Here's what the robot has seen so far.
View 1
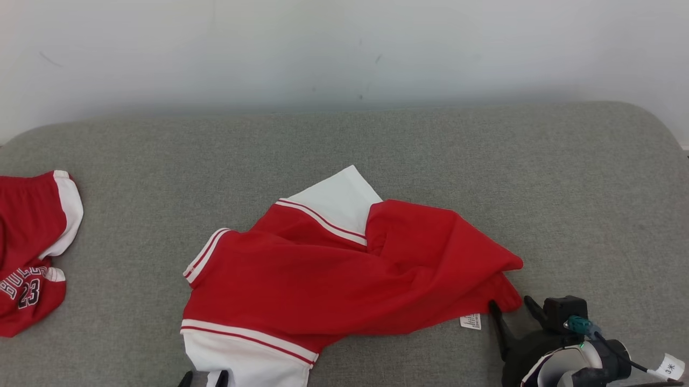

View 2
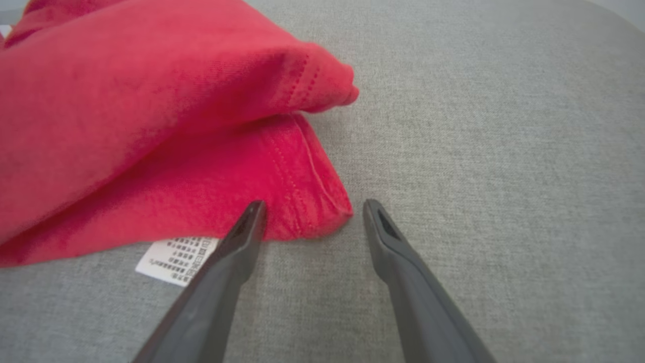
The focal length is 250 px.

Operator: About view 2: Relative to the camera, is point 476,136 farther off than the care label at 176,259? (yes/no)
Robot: Yes.
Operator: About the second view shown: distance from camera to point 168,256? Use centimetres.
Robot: 9.3 cm.
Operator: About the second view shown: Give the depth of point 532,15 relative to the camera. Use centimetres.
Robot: 21.1 cm.
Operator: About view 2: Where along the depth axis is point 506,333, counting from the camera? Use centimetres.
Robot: 8.0 cm.
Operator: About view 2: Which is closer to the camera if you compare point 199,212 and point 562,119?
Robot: Point 199,212.
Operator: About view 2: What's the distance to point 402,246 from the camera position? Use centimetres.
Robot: 7.9 cm.
